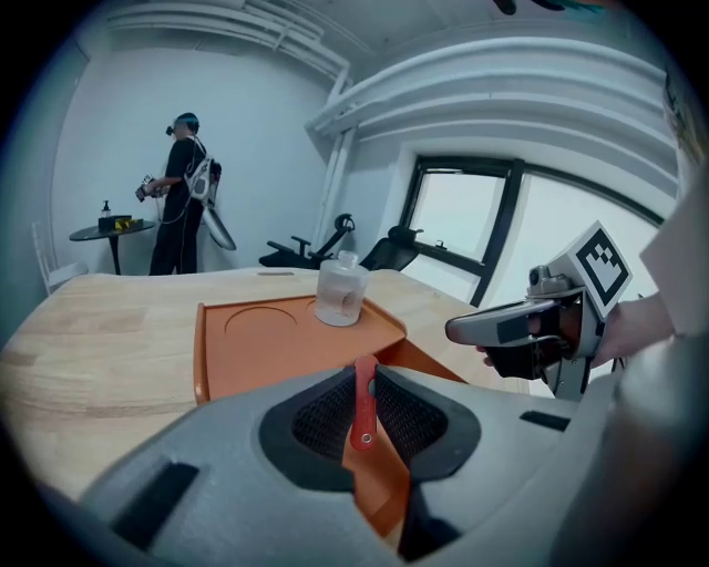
camera depth of the bottle at (339, 289)	0.194 m
the box floor at (254, 350) distance to camera	0.136 m
viewer distance to the point at (410, 133)	1.148 m
the point at (380, 264) depth (from camera)	1.250 m
